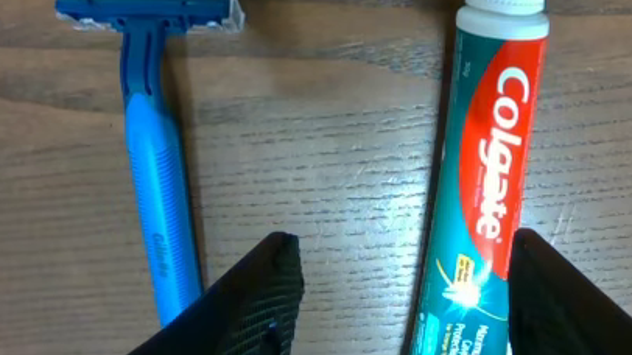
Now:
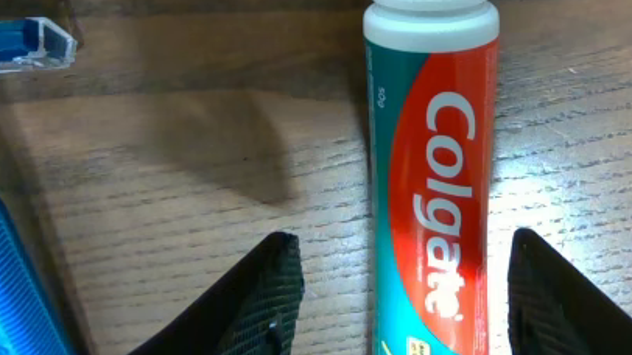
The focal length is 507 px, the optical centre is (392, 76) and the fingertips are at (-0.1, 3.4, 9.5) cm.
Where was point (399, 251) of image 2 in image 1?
[462, 183]
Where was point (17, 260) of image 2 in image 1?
[179, 173]
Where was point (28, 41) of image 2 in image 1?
[225, 10]
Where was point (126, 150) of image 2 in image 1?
[261, 100]
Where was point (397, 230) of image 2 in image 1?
[464, 166]
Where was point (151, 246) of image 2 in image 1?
[265, 177]
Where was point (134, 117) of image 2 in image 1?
[272, 75]
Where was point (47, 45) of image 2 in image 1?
[233, 15]
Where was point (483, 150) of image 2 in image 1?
[531, 112]
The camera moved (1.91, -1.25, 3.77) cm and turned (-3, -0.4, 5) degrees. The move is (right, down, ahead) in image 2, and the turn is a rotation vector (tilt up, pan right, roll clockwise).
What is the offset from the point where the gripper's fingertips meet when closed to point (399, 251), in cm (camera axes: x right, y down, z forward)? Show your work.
In image 1: (462, 183)
Lens distortion: small
With the camera's turn undone = (462, 183) rotated by (3, 0.4, -5) degrees = (473, 149)
Shift in y = 149 − 251 = -102 px
Pixels from centre = 149 − 76 = 73 px
Depth = (focal length × move down − pixels from centre × move ahead) / shift = (507 × (-1.25) − 73 × 3.77) / (-102) = (-633.75 − 275.21) / (-102) = -908.96 / (-102) = 8.9 cm
Right of the camera = (x − centre x) × depth / focal length = (399 − 392) × 8.9 / 507 = 0.1 cm
Down from the camera = (y − centre y) × depth / focal length = (251 − 76) × 8.9 / 507 = 3.1 cm
From the fingertips = (right, down, depth) − fingertips = (0.1, 3.1, 8.9) − (-0.1, 3.4, 9.5) = (0.2, -0.3, -0.6) cm
Would the fingertips close on that exact spot? yes
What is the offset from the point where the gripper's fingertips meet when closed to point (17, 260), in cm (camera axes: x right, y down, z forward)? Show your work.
In image 1: (179, 173)
Lens distortion: small
With the camera's turn undone = (179, 173) rotated by (3, 0.4, -5) degrees = (193, 163)
Shift in x = 193 − 17 = 176 px
Pixels from centre = 193 − 392 = -199 px
Depth = (focal length × move right − pixels from centre × move ahead) / shift = (507 × 1.91 − (-199) × 3.77) / 176 = (968.37 − (-750.23)) / 176 = 1718.6 / 176 = 9.8 cm
Right of the camera = (x − centre x) × depth / focal length = (17 − 392) × 9.8 / 507 = -7.2 cm
Down from the camera = (y − centre y) × depth / focal length = (260 − 76) × 9.8 / 507 = 3.6 cm
From the fingertips = (right, down, depth) − fingertips = (-7.2, 3.6, 9.8) − (-0.1, 3.4, 9.5) = (-7.1, 0.2, 0.3) cm
Would the fingertips close on that exact spot? no
